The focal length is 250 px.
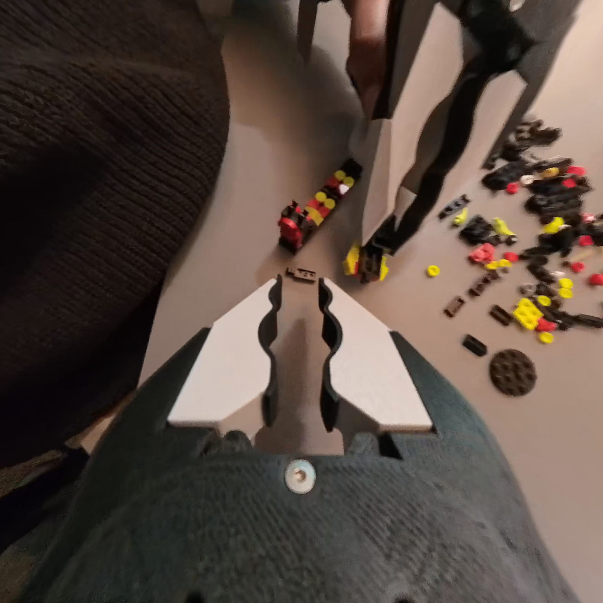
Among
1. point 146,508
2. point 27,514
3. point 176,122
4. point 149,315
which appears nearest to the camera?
point 146,508

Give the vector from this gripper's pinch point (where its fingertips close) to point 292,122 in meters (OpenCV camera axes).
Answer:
(-0.007, -0.131, 0.054)

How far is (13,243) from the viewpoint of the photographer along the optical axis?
4.50 inches

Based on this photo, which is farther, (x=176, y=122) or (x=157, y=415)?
(x=176, y=122)

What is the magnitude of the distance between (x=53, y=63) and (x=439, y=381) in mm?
197

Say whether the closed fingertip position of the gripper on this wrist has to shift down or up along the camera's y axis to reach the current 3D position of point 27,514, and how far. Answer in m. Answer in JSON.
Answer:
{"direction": "down", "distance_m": 0.207}

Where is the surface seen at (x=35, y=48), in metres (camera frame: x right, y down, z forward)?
(-0.112, -0.106, 0.106)

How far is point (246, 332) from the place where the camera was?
9.2 cm

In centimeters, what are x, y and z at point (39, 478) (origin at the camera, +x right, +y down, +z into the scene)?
(-25.8, 17.5, 24.9)

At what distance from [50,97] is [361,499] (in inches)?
7.06

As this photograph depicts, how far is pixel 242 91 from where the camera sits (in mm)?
208

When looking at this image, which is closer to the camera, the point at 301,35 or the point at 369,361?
the point at 369,361

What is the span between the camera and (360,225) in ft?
0.495

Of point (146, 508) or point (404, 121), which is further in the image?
point (404, 121)

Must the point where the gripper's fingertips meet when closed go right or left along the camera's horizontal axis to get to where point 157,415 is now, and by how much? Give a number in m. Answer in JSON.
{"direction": "left", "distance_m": 0.037}

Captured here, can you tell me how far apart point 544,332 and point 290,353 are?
18.6 cm

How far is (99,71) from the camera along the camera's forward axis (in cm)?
12.0

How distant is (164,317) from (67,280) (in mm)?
52

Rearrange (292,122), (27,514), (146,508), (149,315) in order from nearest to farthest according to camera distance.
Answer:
(146,508) < (149,315) < (292,122) < (27,514)

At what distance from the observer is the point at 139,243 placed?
145 mm

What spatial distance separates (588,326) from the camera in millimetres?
192

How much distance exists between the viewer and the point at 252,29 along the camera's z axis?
0.728ft

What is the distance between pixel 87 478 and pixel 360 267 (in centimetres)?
14.6

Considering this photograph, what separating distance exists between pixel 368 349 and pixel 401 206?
0.148 metres

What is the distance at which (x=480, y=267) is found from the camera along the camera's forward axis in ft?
0.640

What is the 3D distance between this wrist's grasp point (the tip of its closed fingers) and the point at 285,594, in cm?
12.9

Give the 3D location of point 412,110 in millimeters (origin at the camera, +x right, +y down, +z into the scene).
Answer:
(51, -88, 117)
